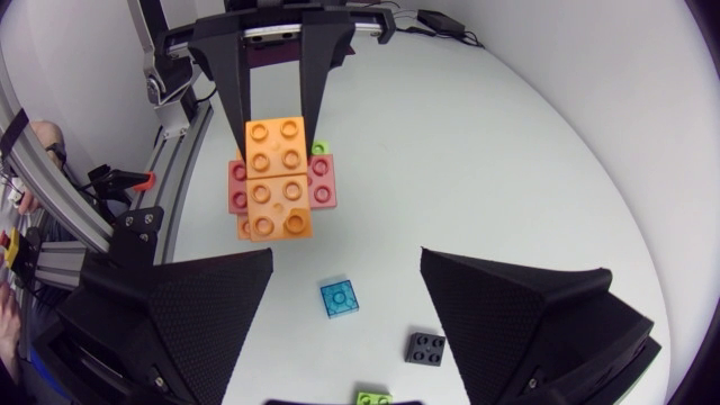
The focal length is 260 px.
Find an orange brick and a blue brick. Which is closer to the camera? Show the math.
Orange brick: pixel (278, 201), depth ≈ 12.1 cm
Blue brick: pixel (339, 294), depth ≈ 23.3 cm
Depths: 12.1 < 23.3
Closer: orange brick
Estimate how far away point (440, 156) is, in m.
0.384
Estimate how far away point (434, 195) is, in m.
0.337
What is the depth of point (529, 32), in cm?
53.5
